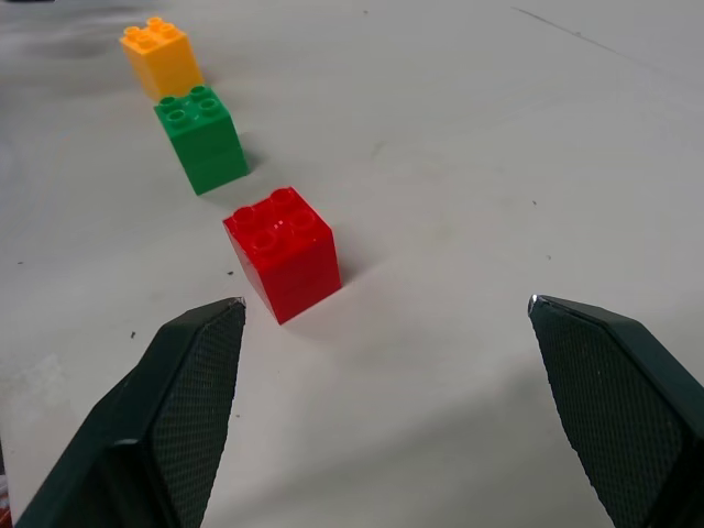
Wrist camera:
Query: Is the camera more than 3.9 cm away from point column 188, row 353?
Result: yes
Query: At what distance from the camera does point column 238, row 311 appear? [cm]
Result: 9.6 cm
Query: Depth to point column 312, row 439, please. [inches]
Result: 5.2 in
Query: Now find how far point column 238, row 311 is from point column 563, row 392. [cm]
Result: 7.0 cm
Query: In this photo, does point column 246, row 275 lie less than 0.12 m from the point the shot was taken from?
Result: no
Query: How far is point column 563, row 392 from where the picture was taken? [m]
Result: 0.087 m
